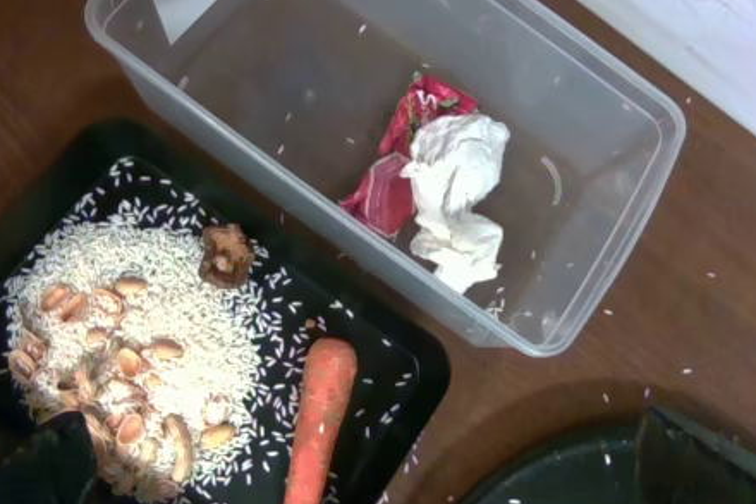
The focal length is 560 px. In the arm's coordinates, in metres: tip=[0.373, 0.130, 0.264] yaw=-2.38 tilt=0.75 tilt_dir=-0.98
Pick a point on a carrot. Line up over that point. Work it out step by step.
Carrot: at (318, 437)
Spot straight below the gripper: (303, 413)
Offset right in the picture ≈ 0.009 m
Offset up in the picture ≈ -0.014 m
Picture right, in the arm's axes = (cos(yaw), sin(yaw)) = (cos(-2.38), sin(-2.38)) = (-0.724, -0.690)
Picture up, in the arm's axes = (-sin(yaw), cos(yaw)) = (0.690, -0.724)
Move = offset right × picture right + offset up × picture up = 0.009 × (-0.724, -0.690) + (-0.014) × (0.690, -0.724) = (-0.016, 0.004) m
New position = tip + move = (0.373, 0.130) + (-0.016, 0.004) = (0.357, 0.134) m
Distance to move = √((-0.016)² + 0.004²) = 0.016 m
Lined up already (within 0.02 m)? 0.016 < 0.02, so yes
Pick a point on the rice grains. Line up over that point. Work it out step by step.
Rice grains: at (146, 327)
Spot straight below the gripper: (303, 413)
Offset right in the picture ≈ -0.099 m
Offset up in the picture ≈ 0.050 m
Picture right, in the arm's axes = (cos(yaw), sin(yaw)) = (cos(-2.38), sin(-2.38)) = (-0.724, -0.690)
Picture up, in the arm's axes = (-sin(yaw), cos(yaw)) = (0.690, -0.724)
Move = offset right × picture right + offset up × picture up = -0.099 × (-0.724, -0.690) + 0.050 × (0.690, -0.724) = (0.106, 0.032) m
New position = tip + move = (0.373, 0.130) + (0.106, 0.032) = (0.479, 0.162) m
Distance to move = √(0.106² + 0.032²) = 0.111 m
Lined up already (within 0.02 m)? 0.111 ≥ 0.02, so no
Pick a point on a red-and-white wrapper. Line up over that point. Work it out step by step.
Red-and-white wrapper: at (402, 157)
Spot straight below the gripper: (303, 413)
Offset right in the picture ≈ 0.062 m
Offset up in the picture ≈ 0.171 m
Picture right, in the arm's axes = (cos(yaw), sin(yaw)) = (cos(-2.38), sin(-2.38)) = (-0.724, -0.690)
Picture up, in the arm's axes = (-sin(yaw), cos(yaw)) = (0.690, -0.724)
Move = offset right × picture right + offset up × picture up = 0.062 × (-0.724, -0.690) + 0.171 × (0.690, -0.724) = (0.073, -0.167) m
New position = tip + move = (0.373, 0.130) + (0.073, -0.167) = (0.446, -0.037) m
Distance to move = √(0.073² + (-0.167)²) = 0.182 m
Lined up already (within 0.02 m)? 0.182 ≥ 0.02, so no
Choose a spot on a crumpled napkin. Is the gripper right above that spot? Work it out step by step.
Crumpled napkin: at (457, 190)
Spot straight below the gripper: (303, 413)
Offset right in the picture ≈ 0.100 m
Offset up in the picture ≈ 0.147 m
Picture right, in the arm's axes = (cos(yaw), sin(yaw)) = (cos(-2.38), sin(-2.38)) = (-0.724, -0.690)
Picture up, in the arm's axes = (-sin(yaw), cos(yaw)) = (0.690, -0.724)
Move = offset right × picture right + offset up × picture up = 0.100 × (-0.724, -0.690) + 0.147 × (0.690, -0.724) = (0.029, -0.175) m
New position = tip + move = (0.373, 0.130) + (0.029, -0.175) = (0.402, -0.045) m
Distance to move = √(0.029² + (-0.175)²) = 0.177 m
Lined up (within 0.02 m)? 0.177 ≥ 0.02, so no
